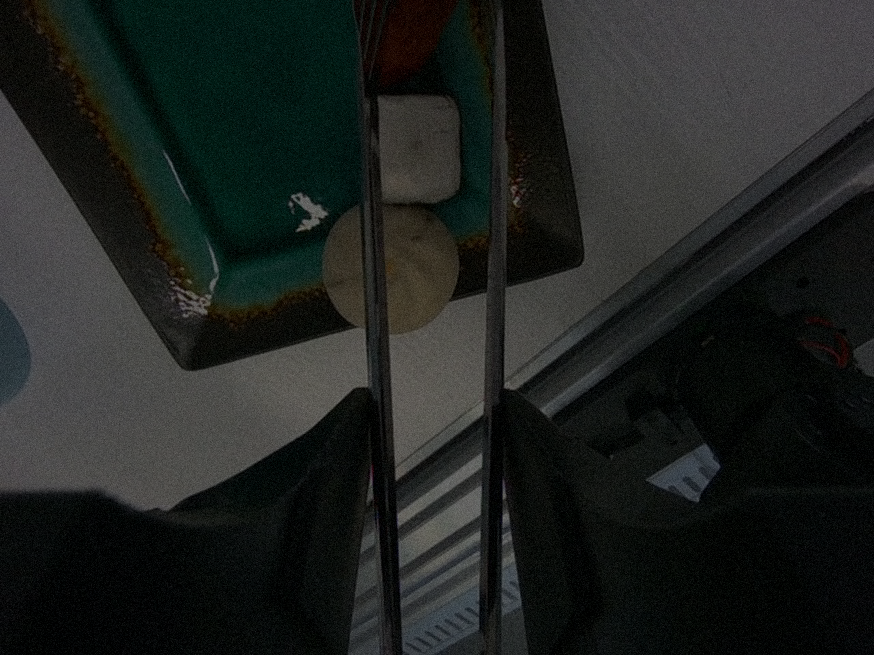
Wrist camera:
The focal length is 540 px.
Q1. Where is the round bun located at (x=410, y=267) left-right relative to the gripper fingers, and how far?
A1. 0.4 inches left

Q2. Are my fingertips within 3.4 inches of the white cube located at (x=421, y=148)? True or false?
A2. False

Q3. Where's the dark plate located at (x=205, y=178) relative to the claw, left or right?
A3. Left

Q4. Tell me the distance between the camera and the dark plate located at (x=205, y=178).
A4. Around 9.4 inches

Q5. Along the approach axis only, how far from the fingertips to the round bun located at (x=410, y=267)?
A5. Around 3.0 inches

